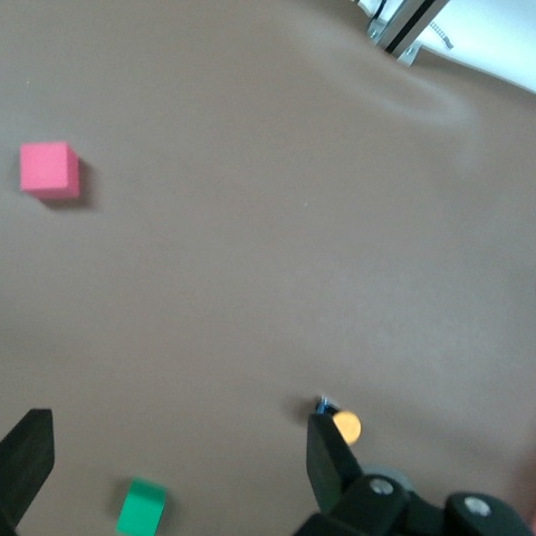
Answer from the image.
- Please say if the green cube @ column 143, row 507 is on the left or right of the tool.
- Confirmed: left.
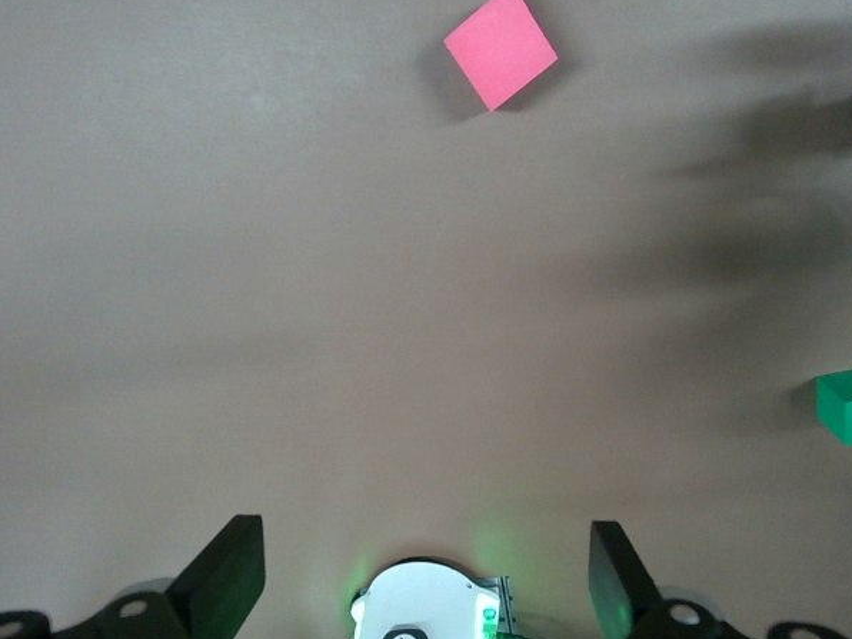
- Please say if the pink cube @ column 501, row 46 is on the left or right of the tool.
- Confirmed: right.
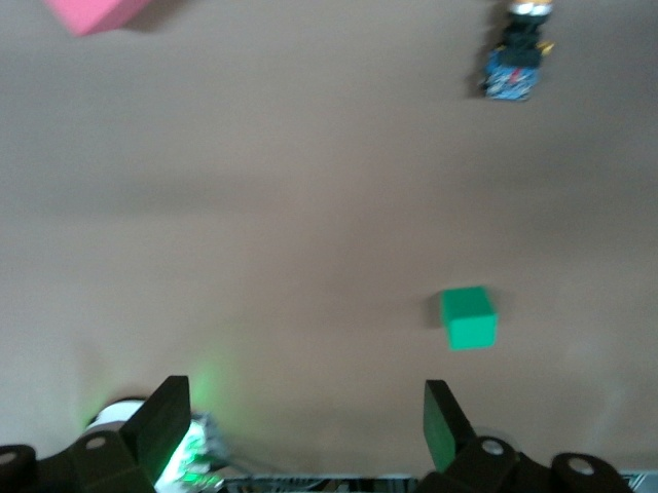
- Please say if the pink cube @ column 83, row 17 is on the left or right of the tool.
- Confirmed: left.
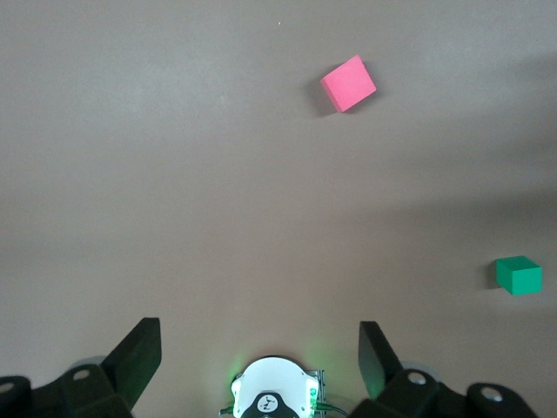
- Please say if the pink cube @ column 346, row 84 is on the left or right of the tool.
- Confirmed: right.
